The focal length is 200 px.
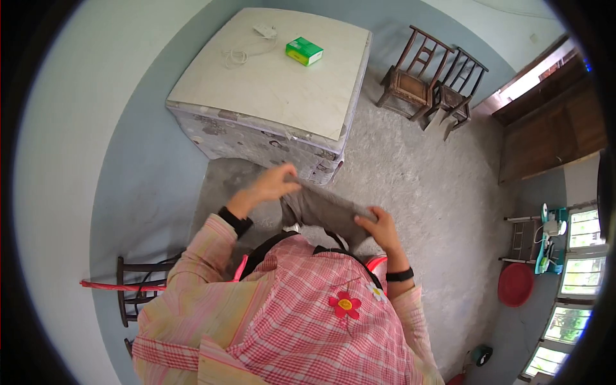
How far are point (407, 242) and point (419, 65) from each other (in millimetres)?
1399

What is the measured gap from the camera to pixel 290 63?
0.74 meters

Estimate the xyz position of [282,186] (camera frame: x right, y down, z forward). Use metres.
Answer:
(-0.071, -0.017, 0.459)

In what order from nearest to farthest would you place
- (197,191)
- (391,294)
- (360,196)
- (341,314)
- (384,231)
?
1. (341,314)
2. (391,294)
3. (384,231)
4. (197,191)
5. (360,196)

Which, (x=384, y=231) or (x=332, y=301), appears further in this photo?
(x=384, y=231)

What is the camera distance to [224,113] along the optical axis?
0.67 metres

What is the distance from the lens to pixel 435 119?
4.522ft

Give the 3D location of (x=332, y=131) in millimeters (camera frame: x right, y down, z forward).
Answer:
(73, -229, 691)

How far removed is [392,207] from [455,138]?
1074 millimetres

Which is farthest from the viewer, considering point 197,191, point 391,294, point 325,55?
point 197,191

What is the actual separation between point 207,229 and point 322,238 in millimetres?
1039

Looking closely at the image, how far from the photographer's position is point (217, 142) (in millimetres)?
1013

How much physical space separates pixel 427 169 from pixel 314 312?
1.65 meters

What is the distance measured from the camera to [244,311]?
0.17m

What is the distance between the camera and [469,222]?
56.59 inches

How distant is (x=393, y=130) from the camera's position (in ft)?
4.84

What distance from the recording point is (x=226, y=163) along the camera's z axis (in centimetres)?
127.9

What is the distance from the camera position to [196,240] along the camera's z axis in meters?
0.34

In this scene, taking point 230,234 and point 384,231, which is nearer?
point 230,234

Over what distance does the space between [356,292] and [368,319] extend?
1.78 inches

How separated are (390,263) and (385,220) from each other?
10.4 cm

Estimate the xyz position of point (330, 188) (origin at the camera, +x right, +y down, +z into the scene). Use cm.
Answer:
(13.2, -4.0, 139.2)

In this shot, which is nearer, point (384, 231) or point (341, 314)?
point (341, 314)
